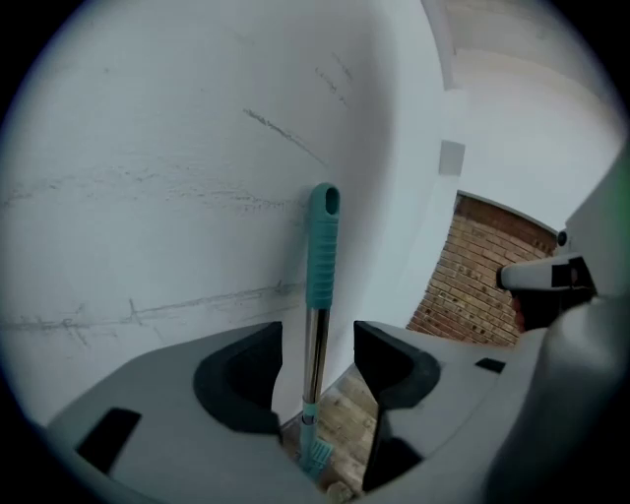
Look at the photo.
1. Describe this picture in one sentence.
A fisheye view past two dark-tipped gripper jaws shows a long teal-and-metal handle standing near a scuffed white wall, with a brick surface off to the right.
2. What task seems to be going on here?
Grasping a long-handled cleaning tool
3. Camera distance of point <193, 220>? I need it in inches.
2.4 inches.
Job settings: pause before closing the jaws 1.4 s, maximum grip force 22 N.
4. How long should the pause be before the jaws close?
The pause should be 1.4 s.
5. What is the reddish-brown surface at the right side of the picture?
A brick wall or brick paving
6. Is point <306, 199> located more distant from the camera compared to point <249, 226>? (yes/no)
Yes.
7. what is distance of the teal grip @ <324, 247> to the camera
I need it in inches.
4.2 inches.
